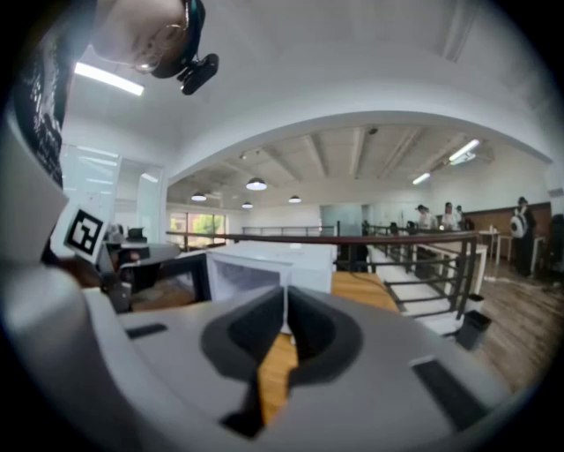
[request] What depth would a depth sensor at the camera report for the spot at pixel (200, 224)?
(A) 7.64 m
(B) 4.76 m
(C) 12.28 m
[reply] B
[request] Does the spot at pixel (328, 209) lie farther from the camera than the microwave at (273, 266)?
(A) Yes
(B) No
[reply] A
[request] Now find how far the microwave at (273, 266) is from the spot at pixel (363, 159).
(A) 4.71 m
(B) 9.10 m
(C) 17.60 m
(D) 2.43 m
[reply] A
